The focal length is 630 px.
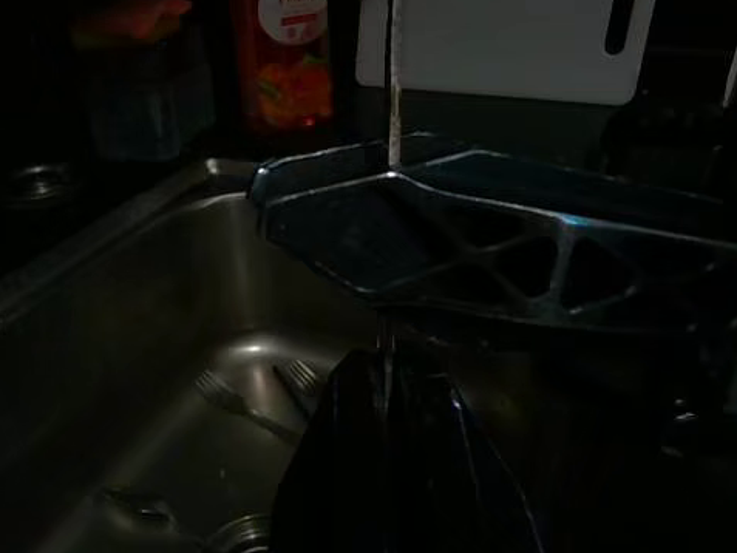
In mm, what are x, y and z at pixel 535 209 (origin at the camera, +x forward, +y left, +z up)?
(79, -20, 8)

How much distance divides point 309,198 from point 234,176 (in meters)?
0.520

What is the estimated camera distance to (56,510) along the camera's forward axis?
48.2cm

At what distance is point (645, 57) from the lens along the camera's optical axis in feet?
2.122

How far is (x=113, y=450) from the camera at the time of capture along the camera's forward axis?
0.525 metres

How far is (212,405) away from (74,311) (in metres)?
0.170

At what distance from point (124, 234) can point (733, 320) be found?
48.7cm

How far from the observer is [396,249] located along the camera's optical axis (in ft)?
0.269

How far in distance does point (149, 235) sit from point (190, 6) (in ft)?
0.660

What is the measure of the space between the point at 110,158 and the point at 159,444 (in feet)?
0.899

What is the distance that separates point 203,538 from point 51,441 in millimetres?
139

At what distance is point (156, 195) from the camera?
54.6cm

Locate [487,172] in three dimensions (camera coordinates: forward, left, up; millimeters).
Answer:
(84, -15, 14)

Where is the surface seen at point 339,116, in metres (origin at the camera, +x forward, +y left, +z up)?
(0.692, 0.033, 0.175)

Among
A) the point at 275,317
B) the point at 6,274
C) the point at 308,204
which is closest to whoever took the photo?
the point at 308,204

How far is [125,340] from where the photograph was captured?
0.516m

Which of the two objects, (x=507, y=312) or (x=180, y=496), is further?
(x=180, y=496)

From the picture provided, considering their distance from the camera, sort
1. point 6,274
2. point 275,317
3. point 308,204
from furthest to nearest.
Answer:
point 275,317, point 6,274, point 308,204

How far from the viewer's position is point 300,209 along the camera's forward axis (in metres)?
0.080

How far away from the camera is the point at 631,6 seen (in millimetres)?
627

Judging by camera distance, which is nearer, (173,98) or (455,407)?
(455,407)

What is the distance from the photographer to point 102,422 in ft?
1.672
